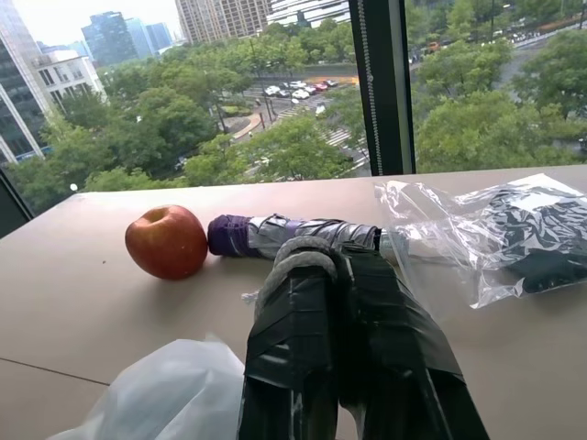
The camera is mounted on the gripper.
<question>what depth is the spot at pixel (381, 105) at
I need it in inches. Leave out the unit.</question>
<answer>25</answer>
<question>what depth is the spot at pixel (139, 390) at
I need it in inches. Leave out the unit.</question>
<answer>9</answer>
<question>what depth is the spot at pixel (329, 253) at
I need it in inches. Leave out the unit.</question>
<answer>3</answer>
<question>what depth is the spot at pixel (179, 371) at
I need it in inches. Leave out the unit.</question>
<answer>9</answer>
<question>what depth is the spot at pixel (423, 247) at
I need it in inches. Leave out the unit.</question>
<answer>12</answer>
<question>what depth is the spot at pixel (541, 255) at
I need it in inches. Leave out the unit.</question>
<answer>11</answer>
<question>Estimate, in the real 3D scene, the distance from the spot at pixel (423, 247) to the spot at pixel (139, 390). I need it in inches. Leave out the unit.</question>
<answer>9</answer>
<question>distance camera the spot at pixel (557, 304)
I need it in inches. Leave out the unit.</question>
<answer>10</answer>
